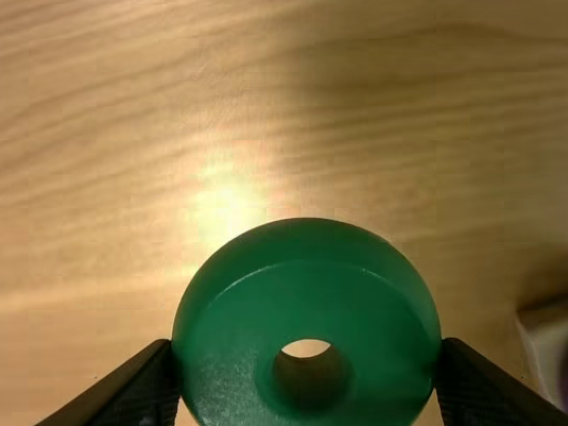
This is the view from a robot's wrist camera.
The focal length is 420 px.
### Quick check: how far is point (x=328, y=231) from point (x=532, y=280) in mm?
167

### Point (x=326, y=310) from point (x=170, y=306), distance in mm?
160

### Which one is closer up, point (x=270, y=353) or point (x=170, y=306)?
point (x=270, y=353)

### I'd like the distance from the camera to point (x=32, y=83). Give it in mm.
183

